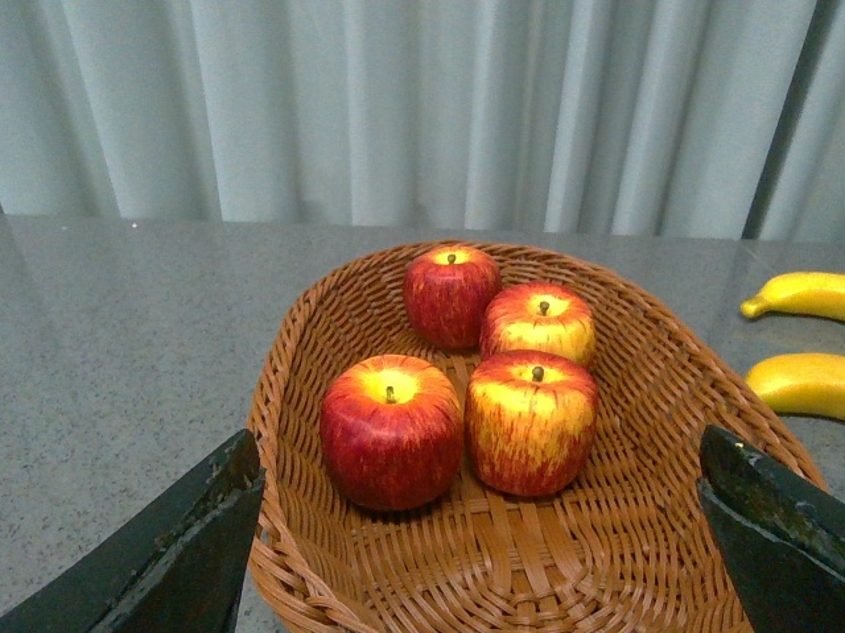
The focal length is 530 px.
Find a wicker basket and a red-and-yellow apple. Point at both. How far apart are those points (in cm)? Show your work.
Wicker basket: pixel (614, 554), depth: about 23.8 cm
Red-and-yellow apple: pixel (453, 282), depth: about 34.4 cm
Difference across the image: about 14.8 cm
Depth difference = 34.4 - 23.8 = 10.6 cm
Distance = sqrt(difference across the image^2 + depth difference^2) = sqrt(14.8^2 + 10.6^2) = 18.2 cm
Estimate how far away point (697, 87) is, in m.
0.61
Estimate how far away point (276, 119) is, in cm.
62.0
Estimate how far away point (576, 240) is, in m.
0.63
